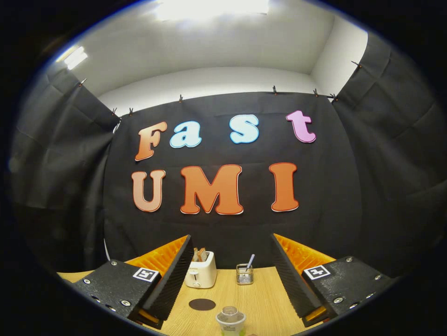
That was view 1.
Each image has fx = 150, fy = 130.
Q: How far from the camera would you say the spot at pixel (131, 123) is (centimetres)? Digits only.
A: 127.6
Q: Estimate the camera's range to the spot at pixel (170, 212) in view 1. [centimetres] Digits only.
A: 81.1
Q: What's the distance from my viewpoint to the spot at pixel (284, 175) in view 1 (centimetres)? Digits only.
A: 78.3
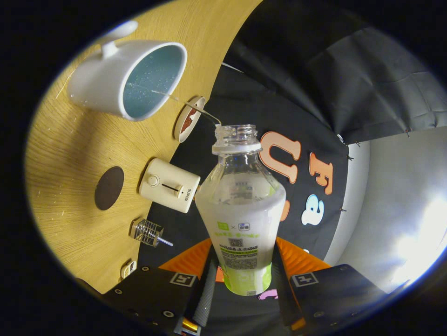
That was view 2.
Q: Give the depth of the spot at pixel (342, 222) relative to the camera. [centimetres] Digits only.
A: 159.1
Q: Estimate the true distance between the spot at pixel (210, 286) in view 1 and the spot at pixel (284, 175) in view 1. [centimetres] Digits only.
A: 72.0
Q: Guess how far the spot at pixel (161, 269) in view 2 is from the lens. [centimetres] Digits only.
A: 6.9
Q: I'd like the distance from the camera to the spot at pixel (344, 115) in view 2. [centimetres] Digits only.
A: 92.5
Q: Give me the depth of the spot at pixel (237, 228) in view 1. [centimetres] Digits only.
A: 72.5
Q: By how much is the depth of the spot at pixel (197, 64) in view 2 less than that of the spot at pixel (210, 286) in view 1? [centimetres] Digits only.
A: 9.3
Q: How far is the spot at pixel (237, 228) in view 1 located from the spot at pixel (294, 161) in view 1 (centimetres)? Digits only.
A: 53.1
